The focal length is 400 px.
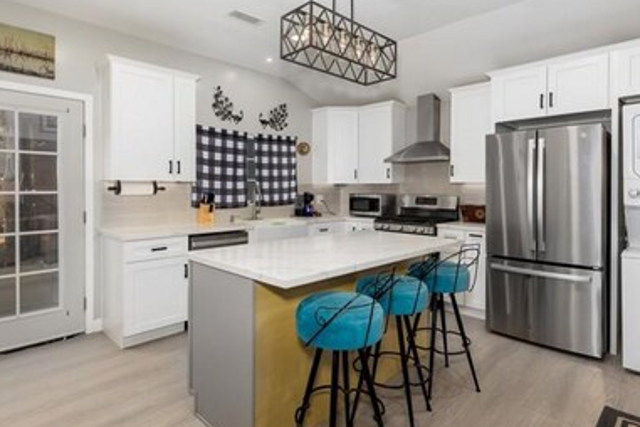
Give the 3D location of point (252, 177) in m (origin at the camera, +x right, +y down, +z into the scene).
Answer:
(-0.82, -0.46, 4.84)

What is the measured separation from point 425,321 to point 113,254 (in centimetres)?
266

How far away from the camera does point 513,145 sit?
10.9 ft

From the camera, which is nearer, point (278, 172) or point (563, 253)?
point (563, 253)

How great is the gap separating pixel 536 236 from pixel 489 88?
63.2 inches

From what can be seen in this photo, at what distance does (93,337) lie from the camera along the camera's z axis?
3554mm

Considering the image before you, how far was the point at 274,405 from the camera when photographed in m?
2.04

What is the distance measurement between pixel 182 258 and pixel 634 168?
3649 mm

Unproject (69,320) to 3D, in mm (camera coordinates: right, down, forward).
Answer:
(-2164, 904, 3496)

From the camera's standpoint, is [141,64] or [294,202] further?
[294,202]

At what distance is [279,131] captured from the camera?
5149mm

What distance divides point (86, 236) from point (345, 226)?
2951mm

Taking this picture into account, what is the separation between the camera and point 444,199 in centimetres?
486

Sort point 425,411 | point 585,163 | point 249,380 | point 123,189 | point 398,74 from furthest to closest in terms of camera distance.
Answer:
point 398,74
point 123,189
point 585,163
point 425,411
point 249,380

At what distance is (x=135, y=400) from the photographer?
256 cm

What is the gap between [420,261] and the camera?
117 inches

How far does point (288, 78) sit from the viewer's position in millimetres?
5145

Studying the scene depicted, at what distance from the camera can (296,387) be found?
84.2 inches

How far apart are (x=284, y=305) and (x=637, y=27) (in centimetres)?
342

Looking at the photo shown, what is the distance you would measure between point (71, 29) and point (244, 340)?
316 cm

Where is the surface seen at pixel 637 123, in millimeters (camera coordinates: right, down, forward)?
(2288, -660, 2831)

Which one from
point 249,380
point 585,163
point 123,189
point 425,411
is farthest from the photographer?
point 123,189

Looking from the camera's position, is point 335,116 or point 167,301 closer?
point 167,301
